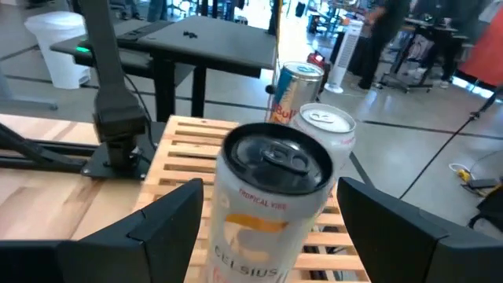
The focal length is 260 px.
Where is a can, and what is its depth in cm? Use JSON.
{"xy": [301, 75], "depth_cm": 30.7}
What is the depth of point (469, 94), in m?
4.35
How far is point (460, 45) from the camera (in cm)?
407.2
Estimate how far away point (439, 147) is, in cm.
264.4
